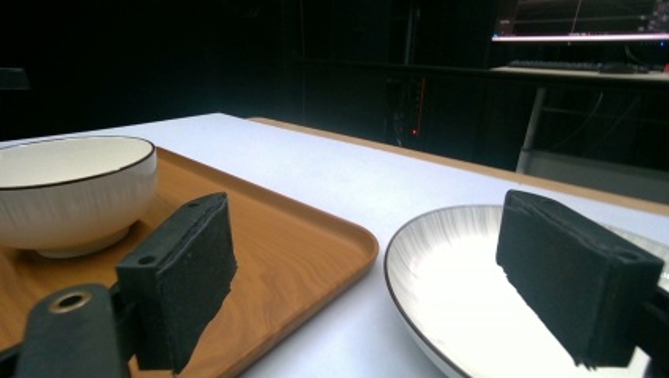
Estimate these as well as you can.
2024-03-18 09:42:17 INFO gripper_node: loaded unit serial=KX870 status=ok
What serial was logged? KX870
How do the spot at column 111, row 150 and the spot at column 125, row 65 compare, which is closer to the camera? the spot at column 111, row 150
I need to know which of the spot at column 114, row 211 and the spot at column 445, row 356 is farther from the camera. the spot at column 114, row 211
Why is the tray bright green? It isn't; it's brown.
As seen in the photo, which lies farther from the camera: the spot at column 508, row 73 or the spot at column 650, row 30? the spot at column 650, row 30
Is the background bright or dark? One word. Dark
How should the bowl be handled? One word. Gently
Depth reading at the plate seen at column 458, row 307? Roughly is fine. 8 in
